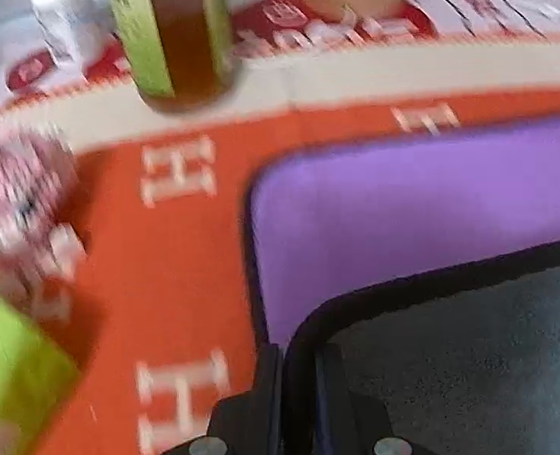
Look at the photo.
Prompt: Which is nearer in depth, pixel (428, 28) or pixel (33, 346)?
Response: Pixel (33, 346)

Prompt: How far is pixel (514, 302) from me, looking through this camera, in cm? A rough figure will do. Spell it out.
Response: Fourteen centimetres

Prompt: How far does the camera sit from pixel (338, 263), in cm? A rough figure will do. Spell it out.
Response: Twenty-four centimetres

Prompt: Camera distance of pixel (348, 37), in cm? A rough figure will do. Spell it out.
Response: Thirty-seven centimetres

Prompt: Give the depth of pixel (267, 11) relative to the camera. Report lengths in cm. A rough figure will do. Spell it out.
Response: Forty centimetres

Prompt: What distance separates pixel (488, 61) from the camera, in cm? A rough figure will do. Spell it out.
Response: Thirty-five centimetres

